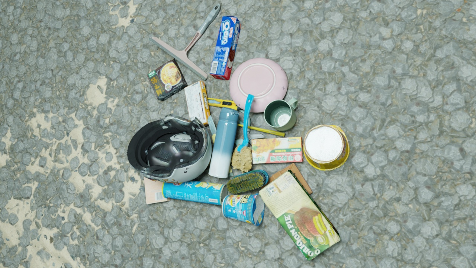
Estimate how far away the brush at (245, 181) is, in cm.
105.9
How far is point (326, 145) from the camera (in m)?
0.932
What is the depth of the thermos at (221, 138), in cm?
107.8
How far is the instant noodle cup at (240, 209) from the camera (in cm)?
105.2
